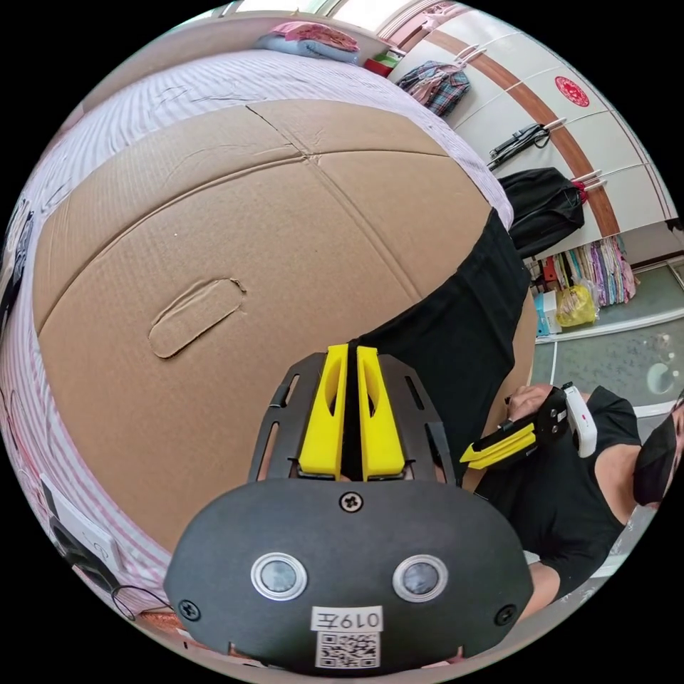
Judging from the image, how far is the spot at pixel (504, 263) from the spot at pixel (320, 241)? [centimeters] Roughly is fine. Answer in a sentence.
Measured point to point, the spot at pixel (504, 263) and the spot at pixel (320, 241) are 79 centimeters apart.
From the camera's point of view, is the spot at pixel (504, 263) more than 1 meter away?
no
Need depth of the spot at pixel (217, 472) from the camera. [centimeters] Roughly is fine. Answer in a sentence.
The camera is separated from the spot at pixel (217, 472) by 22 centimeters.
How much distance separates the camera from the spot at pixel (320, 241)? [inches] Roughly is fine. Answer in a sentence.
The distance from the camera to the spot at pixel (320, 241) is 13 inches.
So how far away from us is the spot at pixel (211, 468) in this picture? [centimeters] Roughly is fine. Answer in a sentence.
In camera coordinates, the spot at pixel (211, 468) has a depth of 22 centimeters.
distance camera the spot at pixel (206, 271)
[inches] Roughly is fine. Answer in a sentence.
Along the camera's viewing axis, the spot at pixel (206, 271) is 10 inches out.
